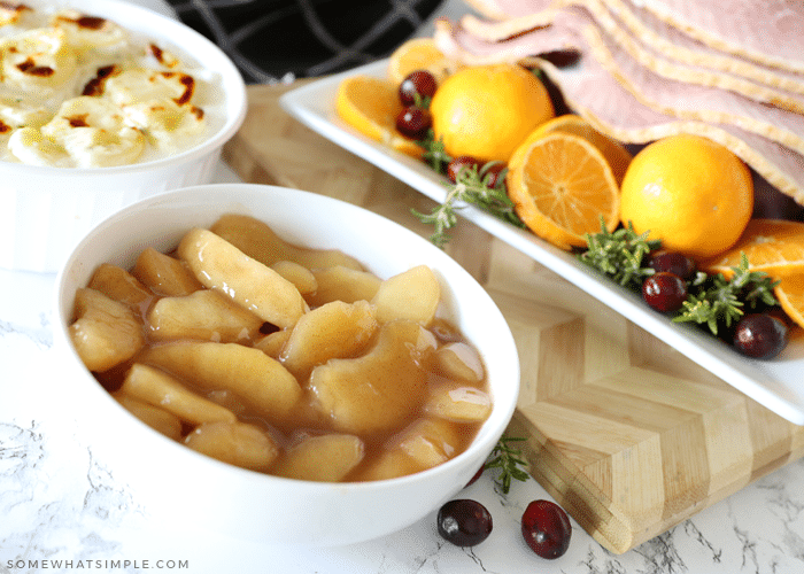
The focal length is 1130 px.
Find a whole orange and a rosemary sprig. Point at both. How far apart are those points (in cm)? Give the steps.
Whole orange: at (688, 195), depth ≈ 53.6 cm
Rosemary sprig: at (468, 195), depth ≈ 56.2 cm
Difference in the image plane ≈ 10.3 cm
Depth difference = 56.2 − 53.6 = 2.6 cm
Total distance = √(difference in the image plane² + depth difference²) = √(10.3² + 2.6²) = 10.6 cm
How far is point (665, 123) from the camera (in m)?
0.580
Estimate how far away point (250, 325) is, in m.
0.436
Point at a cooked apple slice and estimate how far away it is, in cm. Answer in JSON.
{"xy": [231, 373], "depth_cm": 40.9}
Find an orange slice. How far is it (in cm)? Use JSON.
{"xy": [563, 188], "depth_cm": 57.3}
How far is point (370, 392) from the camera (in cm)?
41.6
